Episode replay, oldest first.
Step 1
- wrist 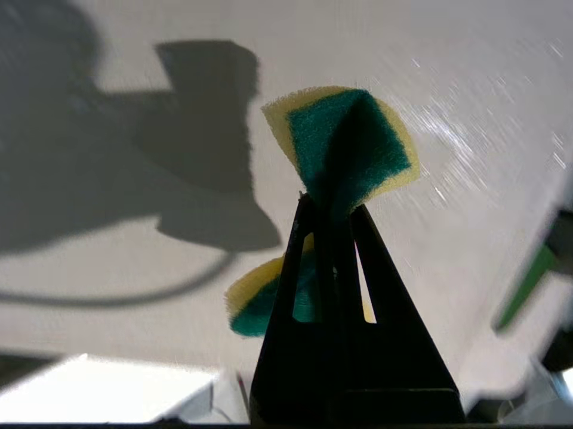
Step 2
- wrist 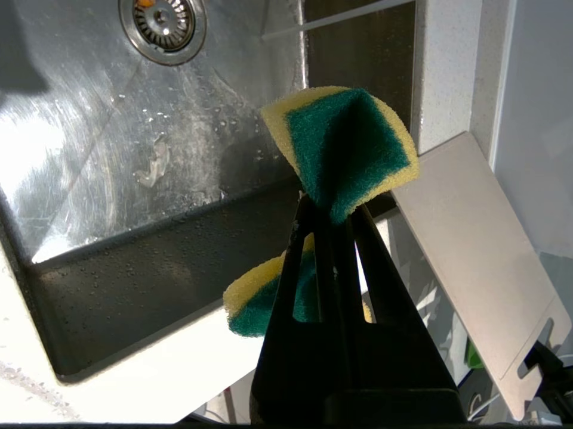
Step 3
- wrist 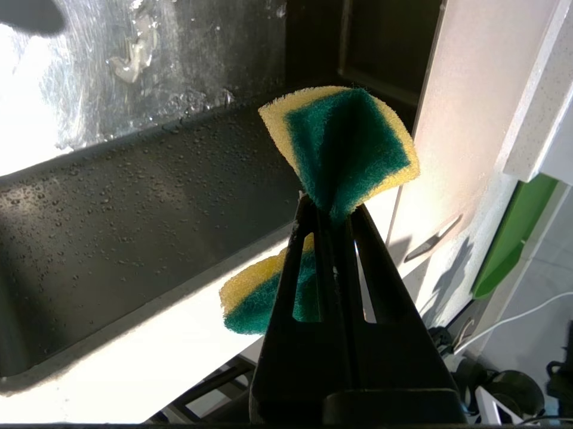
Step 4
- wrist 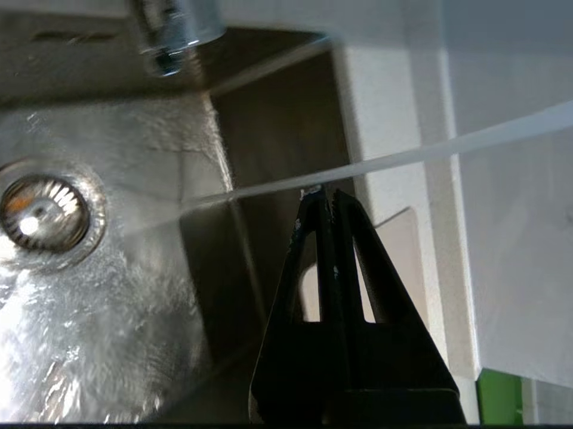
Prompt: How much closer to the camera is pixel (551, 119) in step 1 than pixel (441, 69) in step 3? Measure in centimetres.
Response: 13.0 cm

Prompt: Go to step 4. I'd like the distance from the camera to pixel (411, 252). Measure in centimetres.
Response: 51.8 cm

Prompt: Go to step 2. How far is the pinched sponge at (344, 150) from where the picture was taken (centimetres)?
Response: 12.2 cm

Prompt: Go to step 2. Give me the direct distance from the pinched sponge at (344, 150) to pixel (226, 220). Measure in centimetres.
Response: 45.0 cm

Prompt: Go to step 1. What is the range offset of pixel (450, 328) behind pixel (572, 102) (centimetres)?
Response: 3.8 cm

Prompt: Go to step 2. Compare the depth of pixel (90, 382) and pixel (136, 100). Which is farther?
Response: Pixel (136, 100)

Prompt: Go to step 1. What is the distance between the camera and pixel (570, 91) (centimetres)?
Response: 21.2 cm

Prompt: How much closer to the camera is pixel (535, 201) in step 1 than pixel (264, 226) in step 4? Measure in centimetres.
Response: 32.2 cm

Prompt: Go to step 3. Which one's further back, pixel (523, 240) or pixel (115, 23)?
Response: Pixel (523, 240)

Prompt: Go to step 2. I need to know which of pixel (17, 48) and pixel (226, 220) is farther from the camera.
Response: Pixel (226, 220)

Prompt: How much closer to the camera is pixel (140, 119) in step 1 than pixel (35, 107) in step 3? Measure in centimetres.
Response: 16.3 cm

